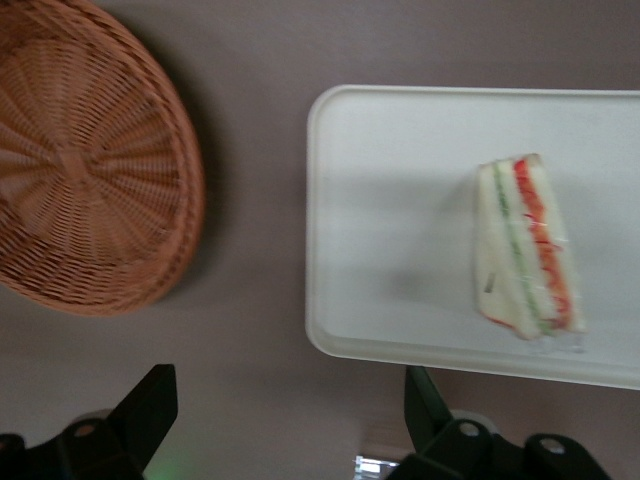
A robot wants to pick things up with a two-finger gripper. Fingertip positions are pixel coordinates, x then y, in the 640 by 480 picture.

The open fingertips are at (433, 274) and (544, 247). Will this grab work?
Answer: No

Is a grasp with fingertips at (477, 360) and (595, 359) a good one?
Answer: No

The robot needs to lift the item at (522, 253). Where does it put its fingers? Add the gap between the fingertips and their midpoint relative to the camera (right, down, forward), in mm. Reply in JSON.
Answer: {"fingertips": [[474, 296], [603, 268]], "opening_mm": 84, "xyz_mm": [150, 26, 272]}

